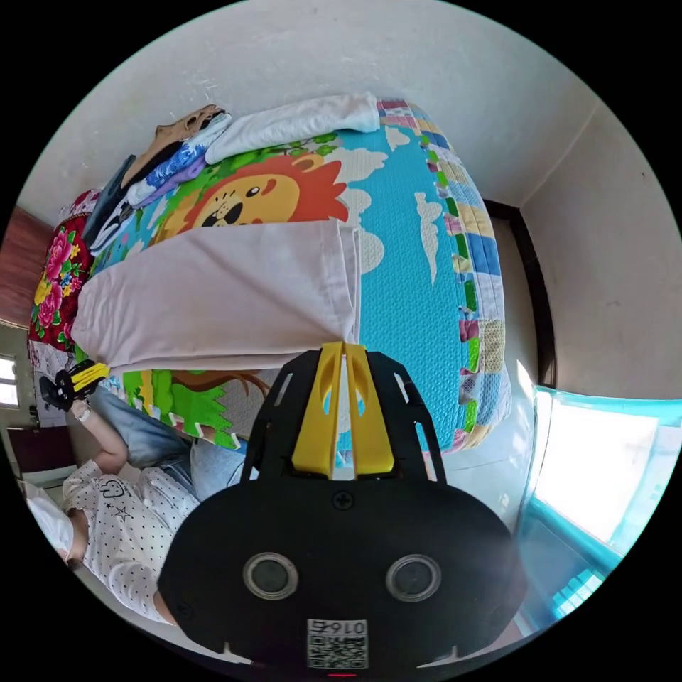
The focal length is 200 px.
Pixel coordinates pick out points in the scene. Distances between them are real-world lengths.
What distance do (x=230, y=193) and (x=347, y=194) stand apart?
34.1 cm

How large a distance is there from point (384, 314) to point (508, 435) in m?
1.447

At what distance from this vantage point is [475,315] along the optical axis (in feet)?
1.020

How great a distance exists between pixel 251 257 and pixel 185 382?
294 millimetres

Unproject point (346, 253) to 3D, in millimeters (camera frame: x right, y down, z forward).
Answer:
(4, -164, 324)

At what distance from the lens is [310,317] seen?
0.308 m

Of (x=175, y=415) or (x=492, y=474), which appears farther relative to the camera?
(x=492, y=474)

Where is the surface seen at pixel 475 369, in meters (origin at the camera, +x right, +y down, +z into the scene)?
(0.214, 0.035, 0.284)

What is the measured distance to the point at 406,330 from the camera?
304 mm

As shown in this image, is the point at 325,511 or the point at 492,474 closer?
the point at 325,511

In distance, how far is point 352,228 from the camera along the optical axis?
0.330 m

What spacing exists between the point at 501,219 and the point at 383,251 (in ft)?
5.512

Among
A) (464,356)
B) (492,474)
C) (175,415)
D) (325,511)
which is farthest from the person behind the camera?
(492,474)

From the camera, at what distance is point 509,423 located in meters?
1.033

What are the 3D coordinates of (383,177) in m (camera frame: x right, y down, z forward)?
(0.088, -0.379, 0.345)

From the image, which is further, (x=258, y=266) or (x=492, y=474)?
(x=492, y=474)

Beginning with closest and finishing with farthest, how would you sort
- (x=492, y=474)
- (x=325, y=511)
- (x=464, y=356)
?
(x=325, y=511), (x=464, y=356), (x=492, y=474)

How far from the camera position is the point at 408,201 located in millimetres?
330

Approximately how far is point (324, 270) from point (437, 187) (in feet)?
1.060

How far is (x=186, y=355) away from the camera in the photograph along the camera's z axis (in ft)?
1.037

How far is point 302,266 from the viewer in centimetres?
32.4

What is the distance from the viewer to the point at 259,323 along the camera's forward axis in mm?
319

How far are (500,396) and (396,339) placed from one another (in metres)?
0.260
